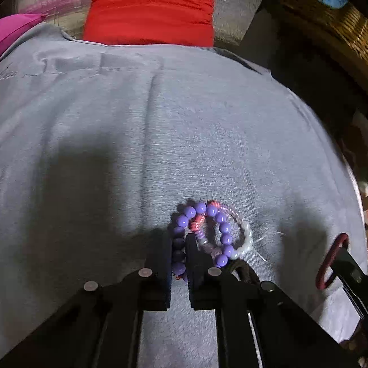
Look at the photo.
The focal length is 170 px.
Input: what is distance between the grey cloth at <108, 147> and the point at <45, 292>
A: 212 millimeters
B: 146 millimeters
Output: B: 146 millimeters
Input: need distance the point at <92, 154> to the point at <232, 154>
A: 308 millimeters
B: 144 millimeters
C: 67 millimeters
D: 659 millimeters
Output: B: 144 millimeters
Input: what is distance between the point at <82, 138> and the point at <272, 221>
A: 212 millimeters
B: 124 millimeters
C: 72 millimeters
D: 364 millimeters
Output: A: 212 millimeters
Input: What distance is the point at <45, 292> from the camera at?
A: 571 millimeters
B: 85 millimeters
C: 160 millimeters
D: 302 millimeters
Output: B: 85 millimeters
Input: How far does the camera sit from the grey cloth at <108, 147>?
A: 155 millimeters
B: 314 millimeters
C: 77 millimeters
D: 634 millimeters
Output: A: 155 millimeters
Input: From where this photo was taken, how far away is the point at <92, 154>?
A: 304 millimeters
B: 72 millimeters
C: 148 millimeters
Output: C: 148 millimeters
